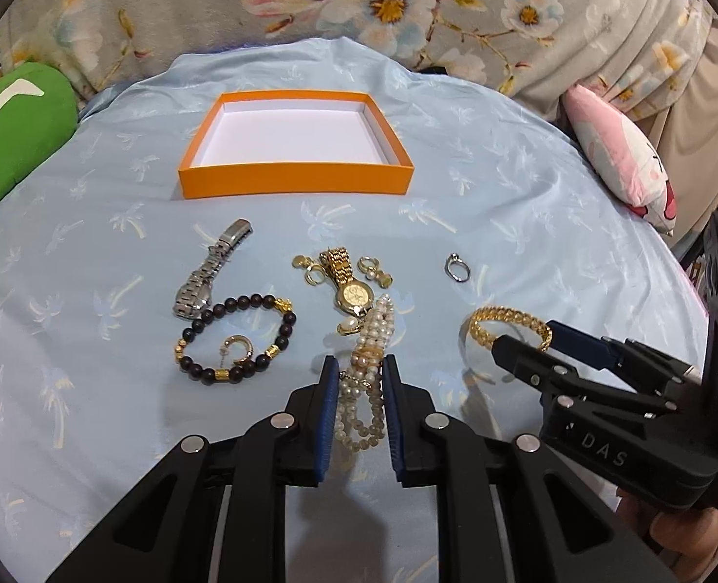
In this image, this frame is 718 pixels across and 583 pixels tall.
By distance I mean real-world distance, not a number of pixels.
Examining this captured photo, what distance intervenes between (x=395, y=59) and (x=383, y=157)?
369mm

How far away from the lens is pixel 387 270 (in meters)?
0.21

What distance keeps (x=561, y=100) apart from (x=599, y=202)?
13.47 inches

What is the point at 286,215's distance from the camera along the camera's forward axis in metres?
0.23

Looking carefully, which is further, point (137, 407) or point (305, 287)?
point (305, 287)

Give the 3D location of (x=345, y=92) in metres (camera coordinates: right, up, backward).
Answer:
(-0.018, 0.270, -0.343)

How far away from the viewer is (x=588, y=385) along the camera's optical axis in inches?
3.74

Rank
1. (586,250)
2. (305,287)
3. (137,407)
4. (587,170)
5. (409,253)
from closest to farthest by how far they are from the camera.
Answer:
(137,407) → (305,287) → (409,253) → (586,250) → (587,170)

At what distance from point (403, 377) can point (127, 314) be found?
18.0 centimetres

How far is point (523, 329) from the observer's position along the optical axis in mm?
201

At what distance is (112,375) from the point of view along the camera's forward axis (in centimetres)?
12.8

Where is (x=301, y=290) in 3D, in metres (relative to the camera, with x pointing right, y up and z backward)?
(-0.037, 0.000, -0.189)

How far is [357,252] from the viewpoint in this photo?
217 mm

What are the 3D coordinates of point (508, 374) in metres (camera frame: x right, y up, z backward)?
(0.099, -0.055, -0.176)

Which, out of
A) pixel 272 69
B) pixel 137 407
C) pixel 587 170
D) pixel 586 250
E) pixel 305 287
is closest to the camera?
pixel 137 407

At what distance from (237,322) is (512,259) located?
23.1cm

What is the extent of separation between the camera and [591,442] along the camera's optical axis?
0.233 feet

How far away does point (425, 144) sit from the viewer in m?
0.35

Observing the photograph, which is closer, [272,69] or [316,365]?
[316,365]

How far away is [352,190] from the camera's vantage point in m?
0.25

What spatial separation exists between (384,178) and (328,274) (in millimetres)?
109

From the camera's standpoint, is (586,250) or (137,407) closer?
(137,407)

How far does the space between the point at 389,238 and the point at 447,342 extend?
0.308 ft
